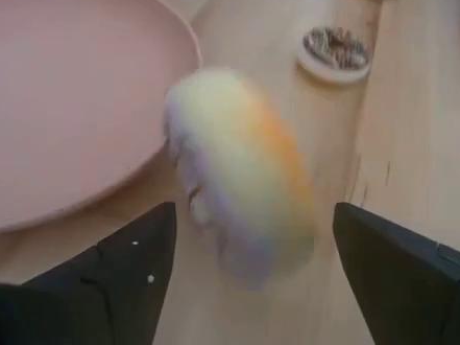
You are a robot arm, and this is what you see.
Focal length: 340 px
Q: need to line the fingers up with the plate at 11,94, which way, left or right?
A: left
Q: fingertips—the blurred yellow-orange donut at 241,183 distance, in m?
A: approx. 0.017 meters
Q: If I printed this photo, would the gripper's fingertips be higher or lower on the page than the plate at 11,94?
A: lower
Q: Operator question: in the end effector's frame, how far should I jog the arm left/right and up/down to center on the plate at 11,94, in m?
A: left 0.137 meters and up 0.022 meters
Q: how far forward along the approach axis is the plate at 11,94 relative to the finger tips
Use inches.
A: approx. 4.0 inches
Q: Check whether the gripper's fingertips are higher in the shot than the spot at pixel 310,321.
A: yes
